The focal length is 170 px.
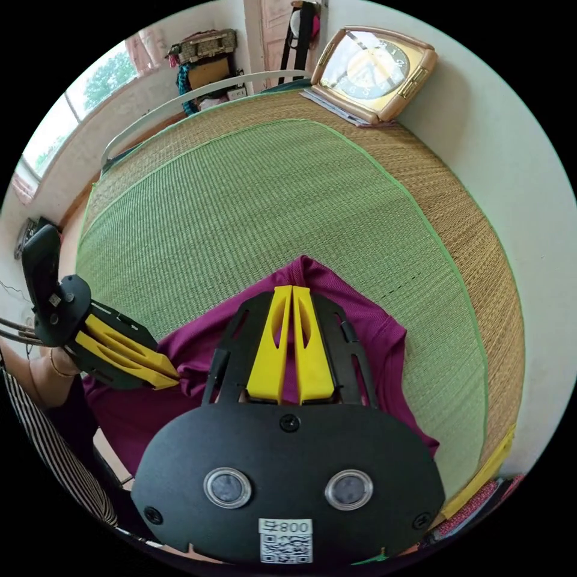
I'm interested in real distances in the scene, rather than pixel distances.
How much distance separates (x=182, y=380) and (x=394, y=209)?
0.364m

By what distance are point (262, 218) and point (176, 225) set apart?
0.135 metres

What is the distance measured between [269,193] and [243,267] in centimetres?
11.9

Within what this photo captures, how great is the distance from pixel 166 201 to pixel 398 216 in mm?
378

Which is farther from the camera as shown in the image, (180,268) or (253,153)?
(253,153)

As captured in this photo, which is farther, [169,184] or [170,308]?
[169,184]

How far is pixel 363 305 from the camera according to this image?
0.177 m

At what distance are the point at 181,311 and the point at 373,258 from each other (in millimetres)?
249

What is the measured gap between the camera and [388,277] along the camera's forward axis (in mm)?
189

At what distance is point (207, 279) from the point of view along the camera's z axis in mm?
191

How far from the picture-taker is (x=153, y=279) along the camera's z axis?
0.624ft

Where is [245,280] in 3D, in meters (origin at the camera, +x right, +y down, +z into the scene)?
(-0.053, -0.014, 0.190)

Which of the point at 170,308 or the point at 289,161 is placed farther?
the point at 289,161

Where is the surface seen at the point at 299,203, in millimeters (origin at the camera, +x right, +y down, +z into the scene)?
(11, -123, 214)

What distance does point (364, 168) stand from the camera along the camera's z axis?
0.231 metres

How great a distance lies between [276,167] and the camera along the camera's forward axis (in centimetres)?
23.1

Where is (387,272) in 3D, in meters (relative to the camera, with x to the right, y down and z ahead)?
(0.120, -0.026, 0.191)

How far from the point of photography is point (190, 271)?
193 millimetres

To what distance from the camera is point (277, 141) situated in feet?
0.814

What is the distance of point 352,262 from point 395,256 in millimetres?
64

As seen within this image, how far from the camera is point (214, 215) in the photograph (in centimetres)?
21.1
